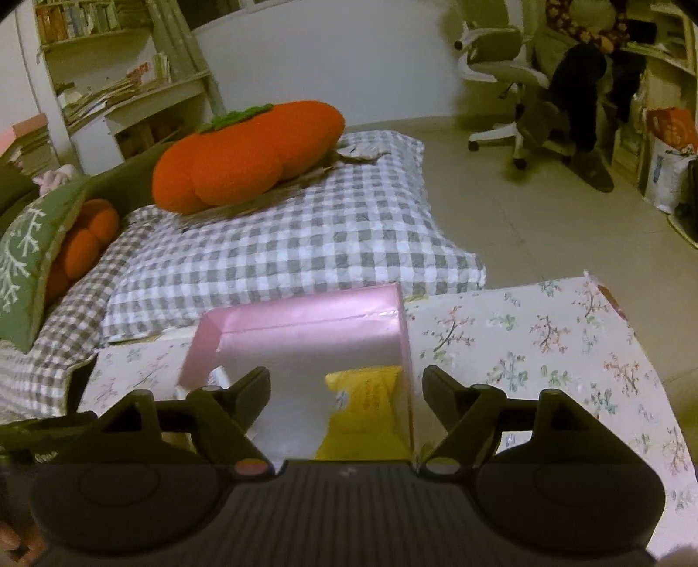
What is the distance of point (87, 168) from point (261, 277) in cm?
130.3

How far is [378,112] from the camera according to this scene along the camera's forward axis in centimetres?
186.1

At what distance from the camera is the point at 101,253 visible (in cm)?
57.9

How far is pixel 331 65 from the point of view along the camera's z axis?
1.640 metres

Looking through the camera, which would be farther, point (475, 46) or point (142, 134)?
point (142, 134)

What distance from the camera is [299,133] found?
44.8 centimetres

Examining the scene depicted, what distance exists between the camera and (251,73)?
5.453 feet

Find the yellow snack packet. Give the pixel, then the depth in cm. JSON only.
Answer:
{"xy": [366, 401], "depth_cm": 25.2}

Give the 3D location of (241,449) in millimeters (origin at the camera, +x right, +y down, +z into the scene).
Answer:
(-23, 34, 63)

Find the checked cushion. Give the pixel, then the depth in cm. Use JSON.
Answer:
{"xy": [284, 248], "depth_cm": 41.6}

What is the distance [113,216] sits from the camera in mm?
609

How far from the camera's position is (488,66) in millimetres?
1100

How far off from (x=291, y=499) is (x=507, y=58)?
6.038 feet

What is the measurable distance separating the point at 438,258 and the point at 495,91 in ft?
6.443

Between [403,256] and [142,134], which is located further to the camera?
[142,134]

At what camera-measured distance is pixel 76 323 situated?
0.429 meters

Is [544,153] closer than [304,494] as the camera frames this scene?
No

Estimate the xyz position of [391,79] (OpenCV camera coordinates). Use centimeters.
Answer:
(28.9, -135.5, 168.3)

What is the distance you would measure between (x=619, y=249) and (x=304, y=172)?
3.467 feet

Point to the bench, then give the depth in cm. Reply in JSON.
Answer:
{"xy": [545, 349], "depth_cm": 30.2}
